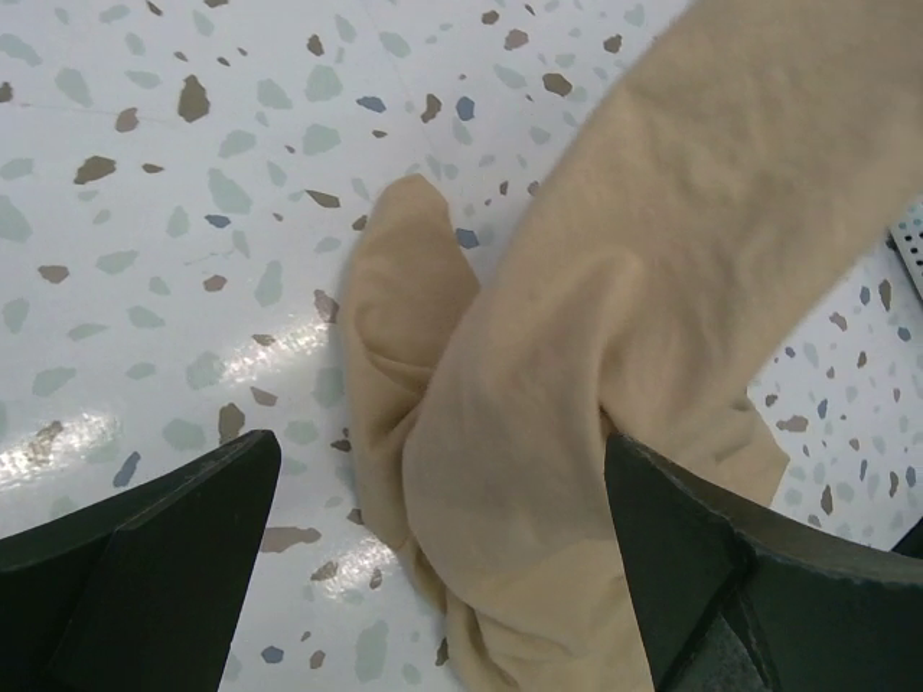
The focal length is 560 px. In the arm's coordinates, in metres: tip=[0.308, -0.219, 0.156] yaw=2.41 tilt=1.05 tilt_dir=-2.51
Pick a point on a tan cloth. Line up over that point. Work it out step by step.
Tan cloth: pixel (752, 157)
Where the gripper would land: (357, 446)
Gap right in the picture ~ 0.101 m
Gap up in the picture ~ 0.092 m
Picture right, in the arm's axes = (cos(yaw), sin(yaw)) = (cos(2.41), sin(2.41)) = (-0.744, 0.668)
Picture up, in the arm's axes = (-sin(yaw), cos(yaw)) = (-0.668, -0.744)
Move = gap right * picture right + gap up * picture up = 0.101 * (-0.744, 0.668) + 0.092 * (-0.668, -0.744) = (-0.137, -0.001) m
Target = tip + move = (0.308, -0.219) + (-0.137, -0.001) = (0.171, -0.220) m
Distance to move = sqrt((-0.137)**2 + (-0.001)**2) = 0.137 m
Lined up already (within 0.02 m)? 0.137 >= 0.02, so no
